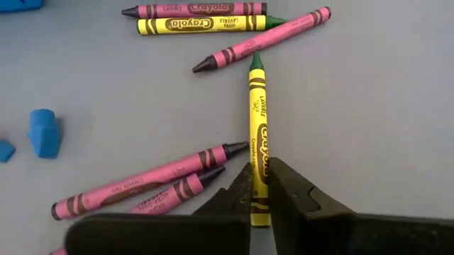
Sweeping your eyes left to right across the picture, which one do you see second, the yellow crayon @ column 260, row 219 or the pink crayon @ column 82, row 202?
the yellow crayon
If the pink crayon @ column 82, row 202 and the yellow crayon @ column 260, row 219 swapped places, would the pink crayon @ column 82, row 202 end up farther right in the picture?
yes
